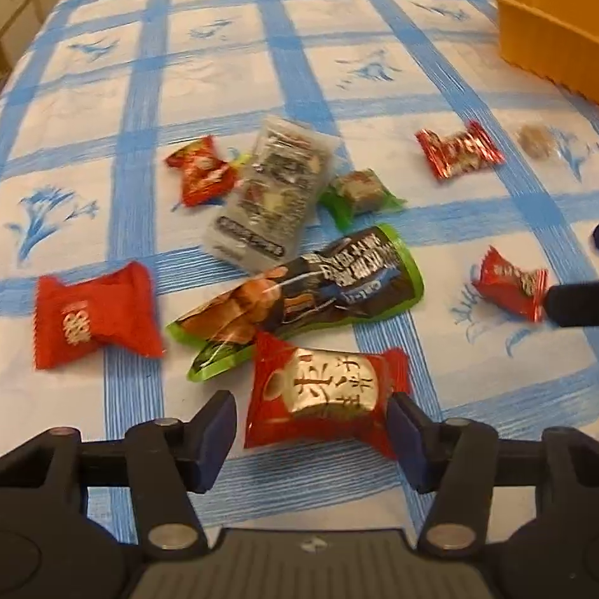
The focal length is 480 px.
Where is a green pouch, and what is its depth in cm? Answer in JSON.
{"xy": [365, 277], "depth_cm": 21.0}
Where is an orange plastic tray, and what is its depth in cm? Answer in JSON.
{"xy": [587, 39], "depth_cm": 27.8}
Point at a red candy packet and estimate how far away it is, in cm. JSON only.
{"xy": [82, 317], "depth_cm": 18.9}
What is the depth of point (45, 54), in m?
0.381
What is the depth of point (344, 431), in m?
0.172
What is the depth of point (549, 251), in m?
0.243
